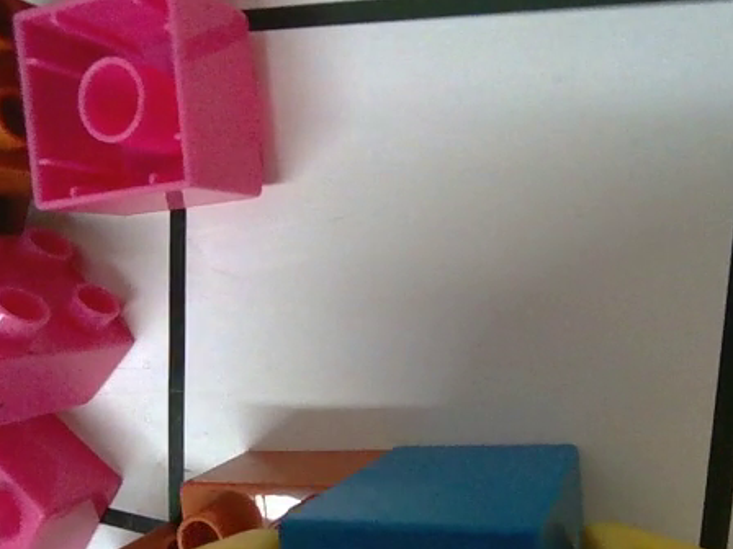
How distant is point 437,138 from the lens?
10.7 cm

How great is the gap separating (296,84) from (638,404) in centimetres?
7.9

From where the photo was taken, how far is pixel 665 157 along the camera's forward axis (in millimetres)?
93

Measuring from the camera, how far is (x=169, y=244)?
130 millimetres

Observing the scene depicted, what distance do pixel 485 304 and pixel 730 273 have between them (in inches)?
1.45

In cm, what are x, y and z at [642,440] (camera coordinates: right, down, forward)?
(4.2, 2.5, 9.5)

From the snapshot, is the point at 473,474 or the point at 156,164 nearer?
the point at 473,474

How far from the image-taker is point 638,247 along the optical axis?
95 millimetres

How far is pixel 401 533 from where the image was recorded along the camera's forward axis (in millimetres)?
73

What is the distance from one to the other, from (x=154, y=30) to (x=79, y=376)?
0.066m

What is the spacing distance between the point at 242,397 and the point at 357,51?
0.066 meters

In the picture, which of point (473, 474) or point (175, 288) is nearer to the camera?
point (473, 474)

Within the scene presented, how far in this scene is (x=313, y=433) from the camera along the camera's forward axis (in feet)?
0.388

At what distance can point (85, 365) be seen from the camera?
5.01 inches

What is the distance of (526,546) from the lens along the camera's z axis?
0.224 ft

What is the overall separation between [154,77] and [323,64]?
2.8 cm

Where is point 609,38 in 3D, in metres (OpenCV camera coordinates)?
(0.036, -0.035, 0.096)

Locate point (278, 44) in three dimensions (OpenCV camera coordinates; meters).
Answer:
(-0.015, -0.040, 0.119)

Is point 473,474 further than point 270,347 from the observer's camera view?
No

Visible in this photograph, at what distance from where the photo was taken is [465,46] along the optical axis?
0.105m

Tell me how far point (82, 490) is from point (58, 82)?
7.7 centimetres
